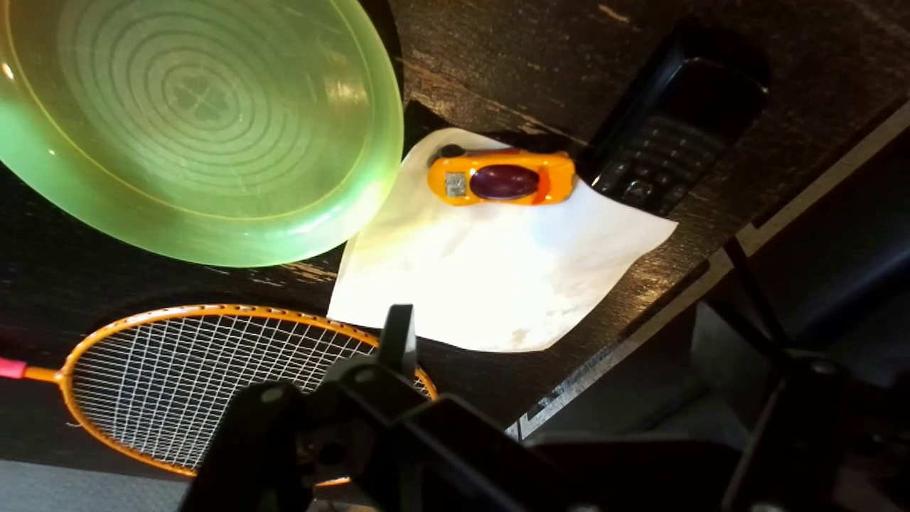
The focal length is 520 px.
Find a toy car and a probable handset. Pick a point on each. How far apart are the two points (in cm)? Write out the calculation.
Toy car: at (502, 178), depth ≈ 26.2 cm
Probable handset: at (676, 132), depth ≈ 24.2 cm
Difference across the image ≈ 8.1 cm
Depth difference = 26.2 - 24.2 = 2.0 cm
Total distance = √(difference across the image² + depth difference²) = √(8.1² + 2.0²) = 8.3 cm
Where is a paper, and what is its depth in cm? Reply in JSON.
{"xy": [490, 285], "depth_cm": 32.6}
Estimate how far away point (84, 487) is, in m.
0.560
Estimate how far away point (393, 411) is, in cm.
10.0
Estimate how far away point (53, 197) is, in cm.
26.0
